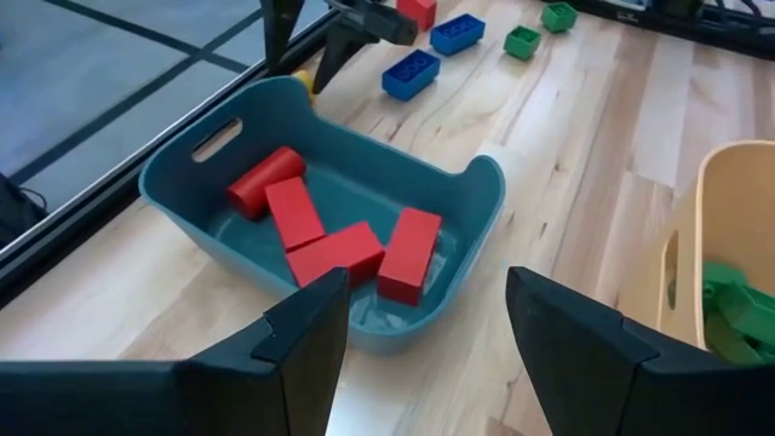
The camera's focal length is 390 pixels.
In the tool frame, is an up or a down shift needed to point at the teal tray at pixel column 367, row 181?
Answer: Down
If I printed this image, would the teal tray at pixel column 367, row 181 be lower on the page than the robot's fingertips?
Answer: No
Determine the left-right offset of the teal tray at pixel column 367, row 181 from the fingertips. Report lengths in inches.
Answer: Left by 1.2 inches
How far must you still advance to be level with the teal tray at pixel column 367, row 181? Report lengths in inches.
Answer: 8.8 inches
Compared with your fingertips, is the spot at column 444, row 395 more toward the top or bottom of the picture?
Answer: Bottom
